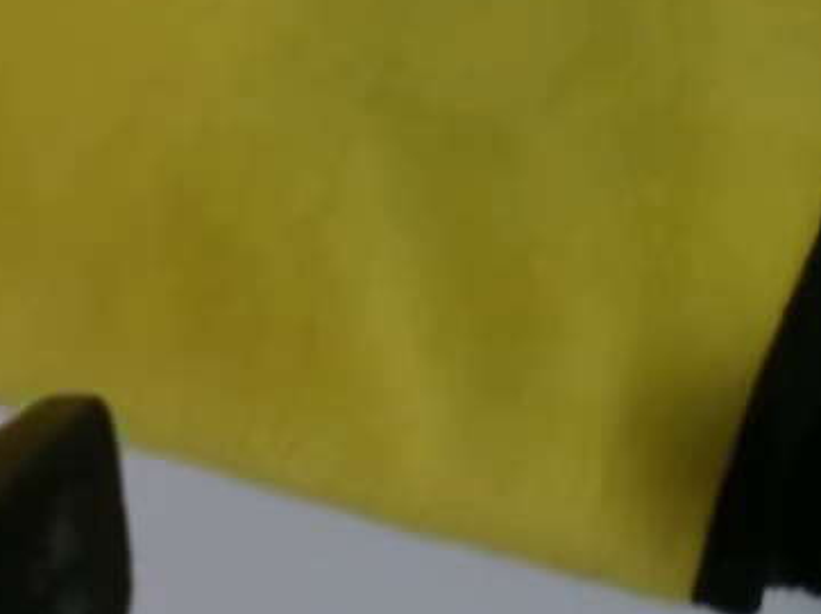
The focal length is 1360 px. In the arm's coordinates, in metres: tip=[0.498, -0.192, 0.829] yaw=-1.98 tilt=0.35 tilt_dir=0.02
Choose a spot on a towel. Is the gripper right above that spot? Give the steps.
Towel: pixel (400, 44)
Where the gripper would land: (702, 325)
Error right in the image ~ -0.044 m
Error up in the image ~ 0.038 m
Image right, in the arm's axes = (cos(yaw), sin(yaw)) = (cos(-1.98), sin(-1.98)) = (-0.398, -0.917)
Image up, in the arm's axes = (-sin(yaw), cos(yaw)) = (0.917, -0.398)
Move = error right * image right + error up * image up = -0.044 * (-0.398, -0.917) + 0.038 * (0.917, -0.398) = (0.052, 0.025) m
Goal = tip + move = (0.498, -0.192) + (0.052, 0.025) = (0.550, -0.167) m
Length of the move = sqrt(0.052**2 + 0.025**2) = 0.058 m
Lined up (within 0.02 m)? 0.058 >= 0.02, so no
